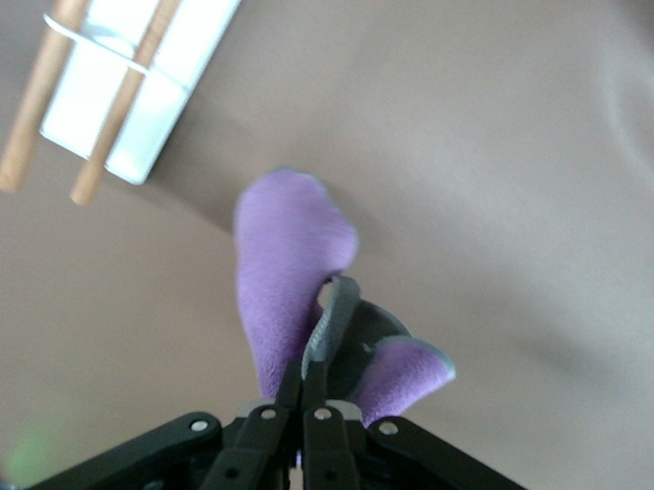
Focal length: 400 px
> From where this photo was taken, how far away is the spot at pixel (419, 22)?
approx. 391 mm
> How much distance separates the camera from the towel at (289, 277)?
approx. 207 mm
> In this image, which is closer: the rack at (133, 86) or the spot at pixel (624, 449)?
the rack at (133, 86)
> What is the distance between the towel at (289, 277) and the spot at pixel (229, 218), measured point to point?
approx. 260 mm
> From this vantage point, how far off is the spot at pixel (33, 301)?
approx. 451 mm
> does the spot at pixel (266, 422) exceed 150 mm in distance from the camera
no
> Tell me which of the spot at pixel (346, 230) and the spot at pixel (229, 218) sits nearer to the lens.
the spot at pixel (346, 230)
